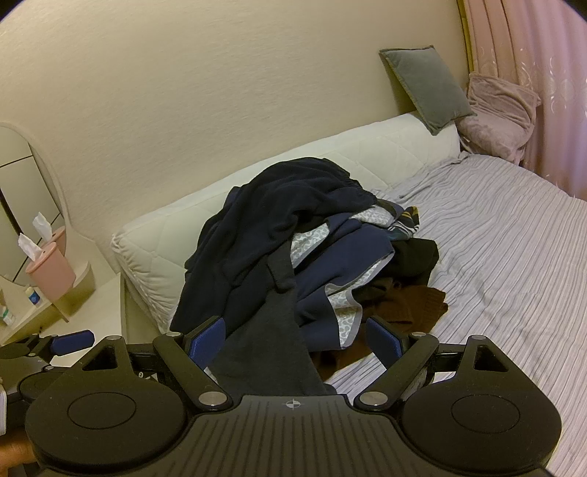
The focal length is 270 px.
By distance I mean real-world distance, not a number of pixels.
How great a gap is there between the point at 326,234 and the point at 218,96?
58.3 centimetres

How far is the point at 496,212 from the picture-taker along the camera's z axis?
730 mm

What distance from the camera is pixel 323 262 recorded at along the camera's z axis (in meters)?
0.427

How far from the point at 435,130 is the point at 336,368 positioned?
3.561 feet

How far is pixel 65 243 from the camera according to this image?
58.5 centimetres

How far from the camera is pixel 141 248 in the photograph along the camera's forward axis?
630 mm

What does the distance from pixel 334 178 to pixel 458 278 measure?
39.1cm

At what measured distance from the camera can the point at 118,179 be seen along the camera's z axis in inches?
25.31

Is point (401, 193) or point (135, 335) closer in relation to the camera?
point (135, 335)

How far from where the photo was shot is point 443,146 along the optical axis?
102.9 cm

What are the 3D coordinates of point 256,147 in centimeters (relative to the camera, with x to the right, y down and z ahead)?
(-13.2, -34.5, 82.6)

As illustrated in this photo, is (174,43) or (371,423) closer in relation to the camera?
(371,423)

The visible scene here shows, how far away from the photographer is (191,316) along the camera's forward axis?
1.338 ft

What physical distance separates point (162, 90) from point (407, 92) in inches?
38.33

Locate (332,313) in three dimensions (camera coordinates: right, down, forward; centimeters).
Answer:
(4.7, 7.8, 35.7)

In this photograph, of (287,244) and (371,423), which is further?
(287,244)

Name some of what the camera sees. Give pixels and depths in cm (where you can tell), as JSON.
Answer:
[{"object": "brown garment", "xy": [422, 304], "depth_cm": 49.3}, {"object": "pink tissue tub", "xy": [51, 271]}, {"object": "cream quilted bolster", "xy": [165, 238], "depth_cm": 65.0}, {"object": "white tissue", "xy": [31, 249]}, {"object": "grey cushion", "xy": [426, 84], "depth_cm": 95.0}]

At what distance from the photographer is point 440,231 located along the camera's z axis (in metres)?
0.728
